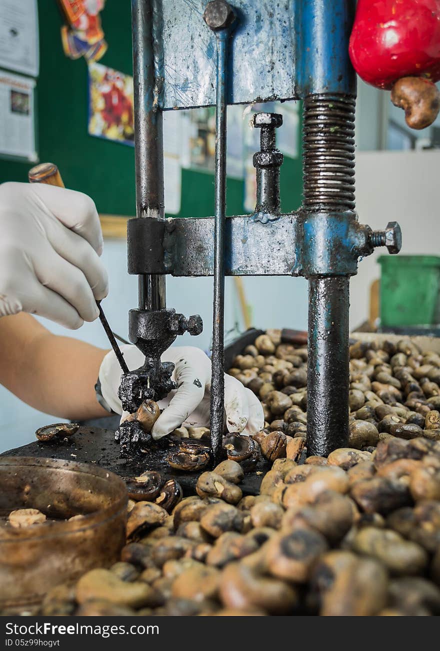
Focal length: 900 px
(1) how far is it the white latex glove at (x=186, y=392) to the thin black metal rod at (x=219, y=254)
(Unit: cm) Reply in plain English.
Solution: Straight-line distance, the white latex glove at (x=186, y=392) to the thin black metal rod at (x=219, y=254): 18.0cm.
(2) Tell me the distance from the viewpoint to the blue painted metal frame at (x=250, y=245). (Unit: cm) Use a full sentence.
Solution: The blue painted metal frame at (x=250, y=245) is at a depth of 73.2cm.
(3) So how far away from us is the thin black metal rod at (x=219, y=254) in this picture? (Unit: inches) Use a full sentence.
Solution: Seen from the camera, the thin black metal rod at (x=219, y=254) lies at a depth of 28.6in.
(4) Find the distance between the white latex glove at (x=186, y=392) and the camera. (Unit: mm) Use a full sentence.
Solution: The camera sees the white latex glove at (x=186, y=392) at a depth of 856mm.
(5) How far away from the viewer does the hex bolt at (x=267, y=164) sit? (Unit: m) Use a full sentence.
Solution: Along the camera's viewing axis, the hex bolt at (x=267, y=164) is 0.729m out.
